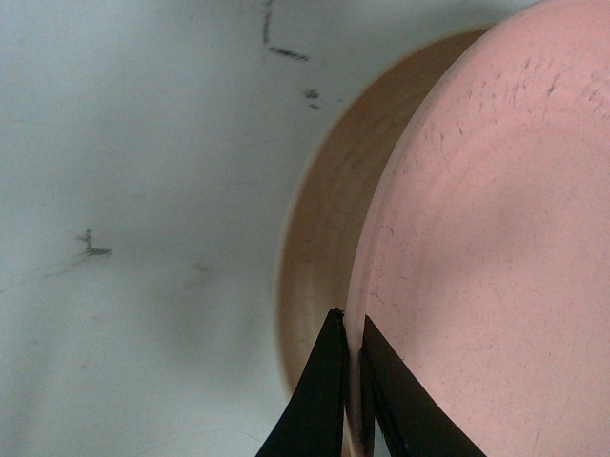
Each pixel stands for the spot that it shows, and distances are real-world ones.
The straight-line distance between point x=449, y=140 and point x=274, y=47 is 3.4 inches.
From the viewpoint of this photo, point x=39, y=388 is 5.4 inches away.
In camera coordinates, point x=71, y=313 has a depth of 5.5 inches.
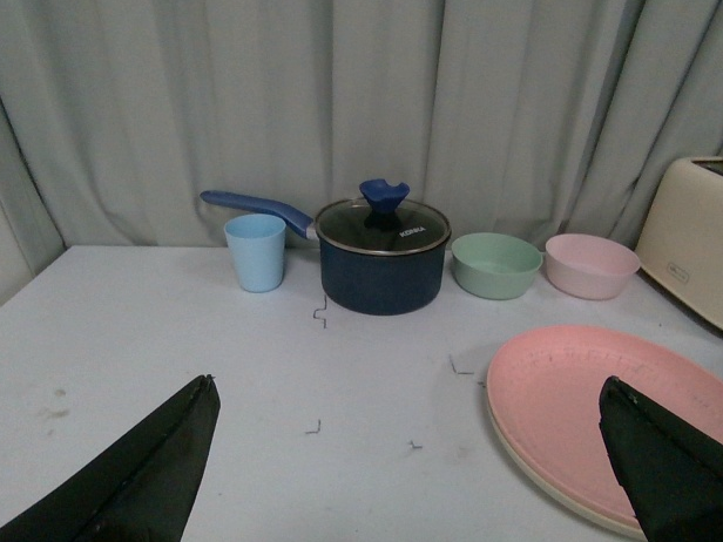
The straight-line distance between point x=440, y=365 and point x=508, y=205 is 11.8 inches.
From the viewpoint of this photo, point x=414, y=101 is 22.8 inches away.
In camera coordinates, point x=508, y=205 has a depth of 26.9 inches.
